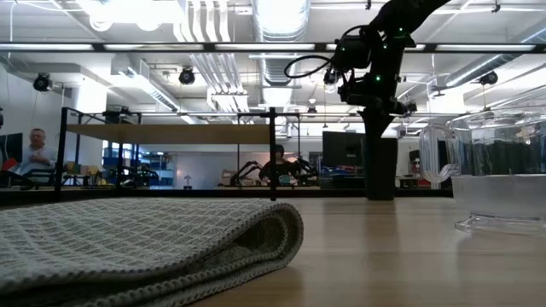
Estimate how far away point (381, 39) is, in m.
0.593
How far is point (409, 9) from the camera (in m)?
0.503
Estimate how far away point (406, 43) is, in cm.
51.9
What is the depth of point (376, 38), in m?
0.558
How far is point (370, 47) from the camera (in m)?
0.570
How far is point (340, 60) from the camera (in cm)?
58.2
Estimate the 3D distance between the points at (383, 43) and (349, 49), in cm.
6.7
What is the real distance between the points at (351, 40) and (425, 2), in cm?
14.3
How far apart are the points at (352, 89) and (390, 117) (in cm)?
9.4
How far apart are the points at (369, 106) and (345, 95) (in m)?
0.100
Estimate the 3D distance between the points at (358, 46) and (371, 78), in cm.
7.2
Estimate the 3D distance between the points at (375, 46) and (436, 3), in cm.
12.2
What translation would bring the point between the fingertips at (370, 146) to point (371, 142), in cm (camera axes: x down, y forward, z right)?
-0.7, -1.0, -0.2
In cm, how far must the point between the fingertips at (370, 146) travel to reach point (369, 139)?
1.8
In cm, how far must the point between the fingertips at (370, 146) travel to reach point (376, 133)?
3.5
